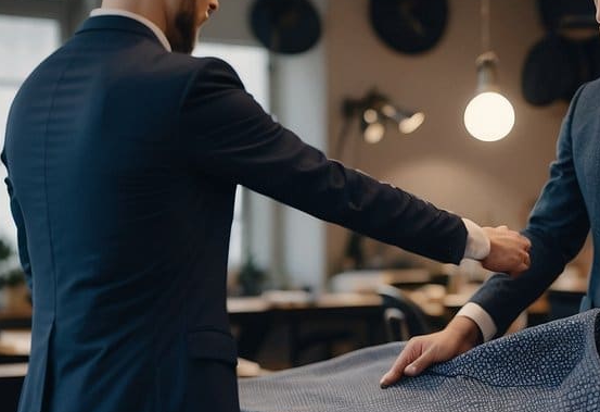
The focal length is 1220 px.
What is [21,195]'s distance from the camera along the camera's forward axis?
1805 millimetres

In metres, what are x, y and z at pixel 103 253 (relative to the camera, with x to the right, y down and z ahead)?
(-0.26, 0.06, 1.66)

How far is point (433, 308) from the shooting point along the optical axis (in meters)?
5.63

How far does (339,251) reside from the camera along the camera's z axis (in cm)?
740

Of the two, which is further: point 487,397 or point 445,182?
point 445,182

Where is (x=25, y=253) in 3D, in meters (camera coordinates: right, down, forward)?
(-0.43, 0.08, 1.96)

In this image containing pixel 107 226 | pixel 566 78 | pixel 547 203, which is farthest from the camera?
pixel 566 78

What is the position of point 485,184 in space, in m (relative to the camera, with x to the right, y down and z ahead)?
(1.19, -0.14, 7.81)

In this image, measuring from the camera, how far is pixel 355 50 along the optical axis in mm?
7512

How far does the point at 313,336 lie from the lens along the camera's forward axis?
632 centimetres

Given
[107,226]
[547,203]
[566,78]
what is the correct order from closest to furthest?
[107,226], [547,203], [566,78]

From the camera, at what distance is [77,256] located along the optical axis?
169 centimetres

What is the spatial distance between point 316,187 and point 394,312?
198 cm

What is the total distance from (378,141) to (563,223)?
204 inches

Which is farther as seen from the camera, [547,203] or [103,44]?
[547,203]

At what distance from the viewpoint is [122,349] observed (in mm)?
1658

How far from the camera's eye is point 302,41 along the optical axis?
736 centimetres

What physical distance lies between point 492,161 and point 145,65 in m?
6.31

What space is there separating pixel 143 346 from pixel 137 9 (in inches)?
19.1

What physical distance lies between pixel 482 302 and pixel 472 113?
2325mm

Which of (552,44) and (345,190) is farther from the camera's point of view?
(552,44)

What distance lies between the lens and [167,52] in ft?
5.65

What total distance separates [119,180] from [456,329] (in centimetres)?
70
